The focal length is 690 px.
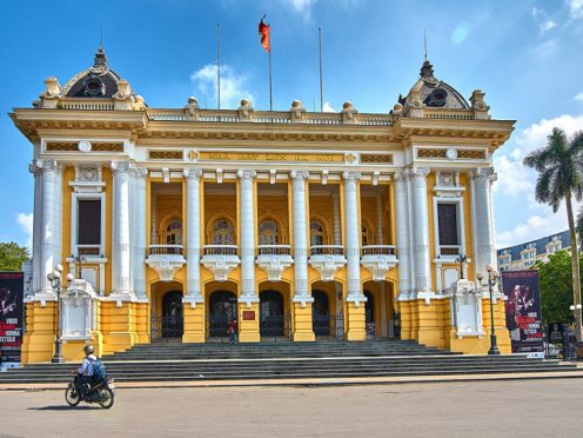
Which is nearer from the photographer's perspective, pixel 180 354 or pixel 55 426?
pixel 55 426

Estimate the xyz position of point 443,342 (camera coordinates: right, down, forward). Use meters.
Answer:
(7.25, 5.85, 33.17)

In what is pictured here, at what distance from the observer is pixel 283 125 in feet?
111

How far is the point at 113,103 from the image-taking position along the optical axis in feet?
107

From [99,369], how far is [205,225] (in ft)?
71.2

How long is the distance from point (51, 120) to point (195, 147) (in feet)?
22.5

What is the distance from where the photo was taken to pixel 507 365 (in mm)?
27901

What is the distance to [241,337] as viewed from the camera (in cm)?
3286

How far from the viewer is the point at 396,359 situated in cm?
2807

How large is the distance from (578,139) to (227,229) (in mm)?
21132

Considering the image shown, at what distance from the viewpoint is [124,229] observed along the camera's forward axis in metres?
32.0

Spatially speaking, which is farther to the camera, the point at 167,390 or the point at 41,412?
the point at 167,390

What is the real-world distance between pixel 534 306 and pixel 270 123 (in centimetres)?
1584

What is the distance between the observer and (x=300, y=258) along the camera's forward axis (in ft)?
112

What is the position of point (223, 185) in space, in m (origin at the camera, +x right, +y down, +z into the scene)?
(-3.57, -1.77, 36.55)

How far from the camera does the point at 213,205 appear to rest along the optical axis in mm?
38320

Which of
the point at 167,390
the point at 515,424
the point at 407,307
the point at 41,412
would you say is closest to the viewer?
the point at 515,424

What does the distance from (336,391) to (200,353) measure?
991cm

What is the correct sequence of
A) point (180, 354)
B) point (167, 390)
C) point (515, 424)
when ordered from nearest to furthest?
point (515, 424)
point (167, 390)
point (180, 354)

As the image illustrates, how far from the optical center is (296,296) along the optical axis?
33670 millimetres

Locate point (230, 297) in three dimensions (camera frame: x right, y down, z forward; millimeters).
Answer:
(-3325, 4291, 37967)

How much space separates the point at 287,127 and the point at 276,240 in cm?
750
